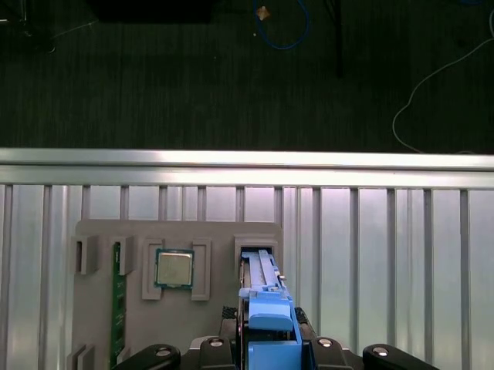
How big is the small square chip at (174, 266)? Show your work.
True size ≈ 3.5 cm
Edge pixels: (173, 287), (175, 250)
Size in pixels = √((175 − 173)² + (287 − 250)²) = 37 px
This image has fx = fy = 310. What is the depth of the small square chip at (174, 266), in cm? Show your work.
Distance = focal length × true size ÷ size in pixels = 310 × 3.5 ÷ 37 = 29.3 cm
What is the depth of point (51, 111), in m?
1.121
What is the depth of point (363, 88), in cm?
116.2
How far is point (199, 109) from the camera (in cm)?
113.2
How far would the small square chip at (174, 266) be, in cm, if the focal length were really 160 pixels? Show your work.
Distance = focal length × true size ÷ size in pixels = 160 × 3.5 ÷ 37 = 15.1 cm
